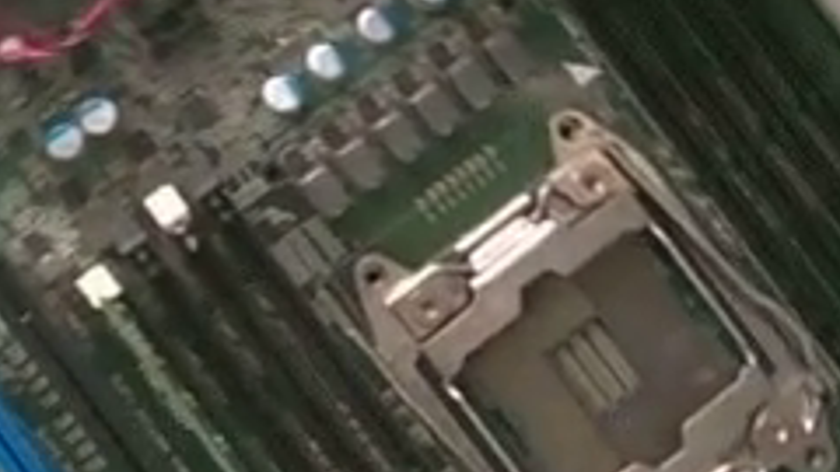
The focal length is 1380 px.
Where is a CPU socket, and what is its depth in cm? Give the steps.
Position in the image: (617, 375)
Edges: (465, 464), (739, 257)
Apparent size = sqrt((739 - 465)**2 + (464 - 257)**2) = 343 px
Actual size ~ 7.7 cm
Depth = focal length * actual size / apparent size = 1380 * 7.7 / 343 = 31.0 cm
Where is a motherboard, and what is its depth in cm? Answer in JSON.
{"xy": [446, 309], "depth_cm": 30.7}
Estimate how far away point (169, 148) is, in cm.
31.3
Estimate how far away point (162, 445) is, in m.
0.311
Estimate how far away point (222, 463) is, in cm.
31.0
